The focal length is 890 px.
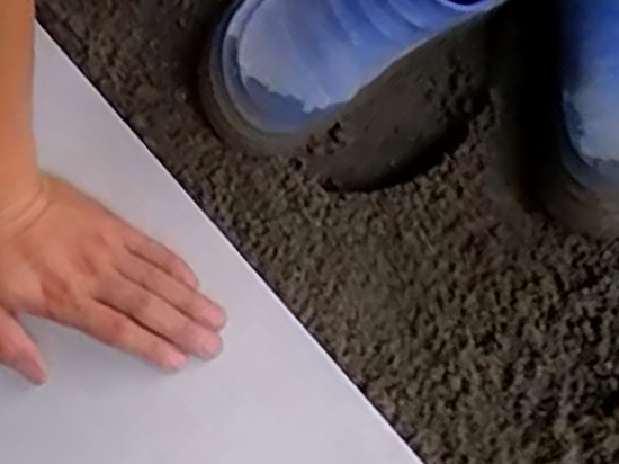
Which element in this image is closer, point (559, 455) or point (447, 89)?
point (559, 455)

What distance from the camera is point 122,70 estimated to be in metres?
0.645

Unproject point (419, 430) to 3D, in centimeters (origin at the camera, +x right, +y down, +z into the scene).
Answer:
(6.9, 12.5, 56.8)

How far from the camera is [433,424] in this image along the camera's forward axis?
0.570m

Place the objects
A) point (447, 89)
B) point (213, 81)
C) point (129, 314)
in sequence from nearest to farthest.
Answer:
point (129, 314), point (213, 81), point (447, 89)

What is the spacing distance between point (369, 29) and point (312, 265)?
16.0 cm

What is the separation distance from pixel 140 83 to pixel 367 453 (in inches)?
11.96

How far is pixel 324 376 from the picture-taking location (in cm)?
57.0

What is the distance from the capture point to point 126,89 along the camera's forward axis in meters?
0.640

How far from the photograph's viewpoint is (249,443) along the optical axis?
0.555 m

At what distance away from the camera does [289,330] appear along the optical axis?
0.578 m

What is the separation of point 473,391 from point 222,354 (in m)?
0.163

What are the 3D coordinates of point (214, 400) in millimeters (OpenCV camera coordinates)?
(-60, 106, 561)

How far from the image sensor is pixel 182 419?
21.85 inches

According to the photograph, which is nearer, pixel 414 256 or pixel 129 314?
pixel 129 314

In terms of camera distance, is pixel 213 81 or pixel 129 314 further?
pixel 213 81

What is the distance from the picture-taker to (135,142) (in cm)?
62.6

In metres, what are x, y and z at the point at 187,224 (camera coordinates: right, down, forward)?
(-0.083, -0.005, 0.603)

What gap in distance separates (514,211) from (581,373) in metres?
0.118

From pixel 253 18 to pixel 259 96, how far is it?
0.054 meters

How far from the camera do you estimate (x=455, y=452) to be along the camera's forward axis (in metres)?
0.564

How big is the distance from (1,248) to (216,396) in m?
0.161

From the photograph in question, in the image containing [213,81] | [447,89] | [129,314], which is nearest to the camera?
[129,314]
